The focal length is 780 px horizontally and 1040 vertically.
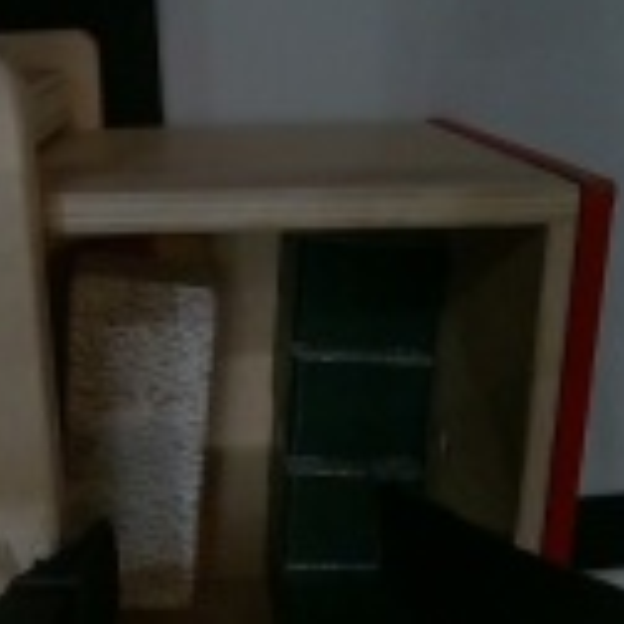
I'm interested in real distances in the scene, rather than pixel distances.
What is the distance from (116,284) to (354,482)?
76mm

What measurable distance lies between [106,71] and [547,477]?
0.153 m

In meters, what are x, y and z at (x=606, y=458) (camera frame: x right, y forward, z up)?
(0.106, 0.290, -0.040)

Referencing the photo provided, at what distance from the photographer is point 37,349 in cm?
13.5

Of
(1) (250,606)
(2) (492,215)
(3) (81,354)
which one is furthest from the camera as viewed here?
(1) (250,606)

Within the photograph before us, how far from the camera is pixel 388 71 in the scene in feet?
0.812

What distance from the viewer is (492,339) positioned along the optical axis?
18.2 centimetres

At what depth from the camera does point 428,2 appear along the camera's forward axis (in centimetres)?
24.3

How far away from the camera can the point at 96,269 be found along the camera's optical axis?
19.9cm

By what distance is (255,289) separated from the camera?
0.774ft

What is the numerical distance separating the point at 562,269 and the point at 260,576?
0.136 m

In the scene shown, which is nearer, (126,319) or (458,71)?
(126,319)

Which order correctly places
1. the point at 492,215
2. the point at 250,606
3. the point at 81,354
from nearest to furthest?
the point at 492,215
the point at 81,354
the point at 250,606

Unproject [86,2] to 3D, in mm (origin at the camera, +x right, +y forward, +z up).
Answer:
(-66, 229, 68)

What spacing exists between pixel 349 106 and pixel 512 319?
97 millimetres

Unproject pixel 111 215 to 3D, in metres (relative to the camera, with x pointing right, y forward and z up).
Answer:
(-0.037, 0.143, 0.013)

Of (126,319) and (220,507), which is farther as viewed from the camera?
(220,507)

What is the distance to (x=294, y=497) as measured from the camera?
0.213 metres

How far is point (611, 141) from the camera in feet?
0.843

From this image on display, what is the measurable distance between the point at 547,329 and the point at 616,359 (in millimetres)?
133

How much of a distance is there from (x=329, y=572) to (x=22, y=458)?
0.344 feet

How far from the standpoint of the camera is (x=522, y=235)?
6.64 inches

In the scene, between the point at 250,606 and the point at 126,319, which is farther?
the point at 250,606
